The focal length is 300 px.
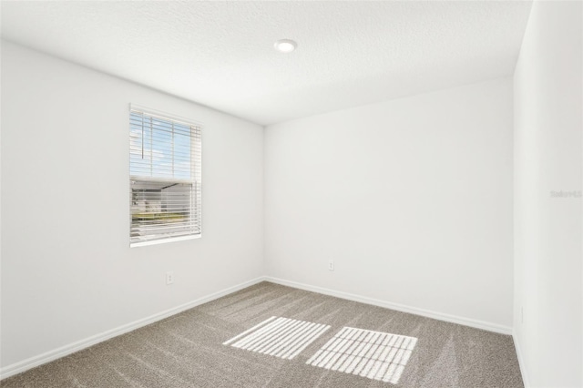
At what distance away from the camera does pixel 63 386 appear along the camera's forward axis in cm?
197

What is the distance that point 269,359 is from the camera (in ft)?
7.52

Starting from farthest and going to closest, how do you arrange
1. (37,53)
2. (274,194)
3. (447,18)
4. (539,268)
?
(274,194), (37,53), (447,18), (539,268)

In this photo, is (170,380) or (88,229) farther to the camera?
(88,229)

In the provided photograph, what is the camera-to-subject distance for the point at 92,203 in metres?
2.53

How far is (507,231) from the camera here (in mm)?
2652

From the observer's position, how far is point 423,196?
3.10 m

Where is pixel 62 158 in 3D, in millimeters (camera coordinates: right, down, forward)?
(-1802, -276, 2355)

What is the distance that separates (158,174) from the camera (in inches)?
121

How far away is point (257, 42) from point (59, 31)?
1.29 metres

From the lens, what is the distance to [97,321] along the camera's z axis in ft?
8.39

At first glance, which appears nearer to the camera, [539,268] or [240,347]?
[539,268]

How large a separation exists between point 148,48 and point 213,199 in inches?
73.6

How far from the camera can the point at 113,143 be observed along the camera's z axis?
106 inches

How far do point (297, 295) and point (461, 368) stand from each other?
197 centimetres

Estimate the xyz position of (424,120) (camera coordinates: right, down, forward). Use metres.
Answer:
(1.38, -0.76, 3.09)

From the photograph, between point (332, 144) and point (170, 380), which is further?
point (332, 144)

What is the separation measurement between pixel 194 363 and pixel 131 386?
1.38 ft

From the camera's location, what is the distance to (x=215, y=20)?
1.84 meters

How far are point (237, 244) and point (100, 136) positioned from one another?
6.68ft

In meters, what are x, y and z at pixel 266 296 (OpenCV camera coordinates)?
(-0.31, 1.27, 3.71)

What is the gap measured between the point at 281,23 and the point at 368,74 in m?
1.06

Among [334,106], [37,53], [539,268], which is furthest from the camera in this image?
[334,106]
